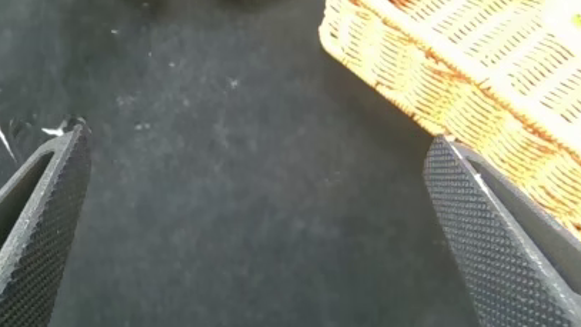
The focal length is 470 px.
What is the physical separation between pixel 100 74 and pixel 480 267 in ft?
1.021

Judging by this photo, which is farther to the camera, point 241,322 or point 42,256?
point 241,322

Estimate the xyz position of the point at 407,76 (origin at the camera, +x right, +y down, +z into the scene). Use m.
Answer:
(0.070, -0.053, 0.298)

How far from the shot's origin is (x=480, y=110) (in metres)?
0.269

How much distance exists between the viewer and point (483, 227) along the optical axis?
4.39 inches

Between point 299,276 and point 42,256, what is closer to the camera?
point 42,256

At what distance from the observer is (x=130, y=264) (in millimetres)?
270

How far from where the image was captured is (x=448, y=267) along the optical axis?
0.880ft

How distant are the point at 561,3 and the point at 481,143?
0.124 metres

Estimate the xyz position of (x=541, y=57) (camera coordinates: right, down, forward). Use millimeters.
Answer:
(166, -71, 338)

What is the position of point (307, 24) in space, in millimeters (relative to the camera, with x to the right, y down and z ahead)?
(11, -105, 359)

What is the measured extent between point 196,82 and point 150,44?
2.20 inches

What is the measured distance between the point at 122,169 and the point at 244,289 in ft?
0.385

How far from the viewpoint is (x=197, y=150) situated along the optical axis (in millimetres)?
308

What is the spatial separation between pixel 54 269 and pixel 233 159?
20.8 cm

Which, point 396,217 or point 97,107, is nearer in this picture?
point 396,217

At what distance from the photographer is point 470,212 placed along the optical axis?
4.62 inches

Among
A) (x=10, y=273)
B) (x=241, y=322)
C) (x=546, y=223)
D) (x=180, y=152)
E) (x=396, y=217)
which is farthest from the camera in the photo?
(x=180, y=152)

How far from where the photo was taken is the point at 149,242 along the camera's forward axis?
0.277 m

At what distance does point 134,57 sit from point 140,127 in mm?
67

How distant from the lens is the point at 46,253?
94 millimetres

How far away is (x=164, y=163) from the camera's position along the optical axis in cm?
30.3

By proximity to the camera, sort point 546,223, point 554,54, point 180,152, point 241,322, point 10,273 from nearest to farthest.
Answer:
1. point 10,273
2. point 546,223
3. point 241,322
4. point 180,152
5. point 554,54
